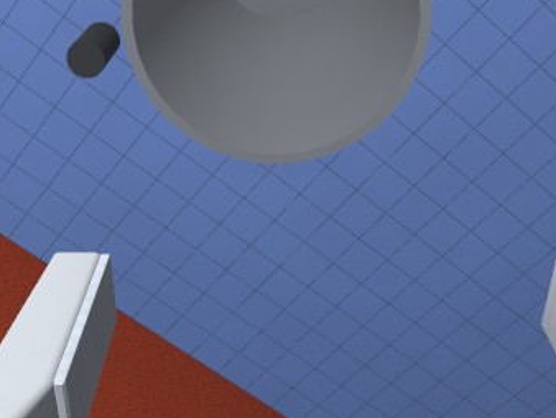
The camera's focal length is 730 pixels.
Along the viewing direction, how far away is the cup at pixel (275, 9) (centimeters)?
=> 29 centimeters
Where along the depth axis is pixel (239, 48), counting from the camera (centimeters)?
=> 26 centimeters
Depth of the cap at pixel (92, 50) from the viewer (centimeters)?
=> 28 centimeters
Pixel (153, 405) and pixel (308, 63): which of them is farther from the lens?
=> pixel (153, 405)
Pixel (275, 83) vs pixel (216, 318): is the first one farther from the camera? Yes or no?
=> no
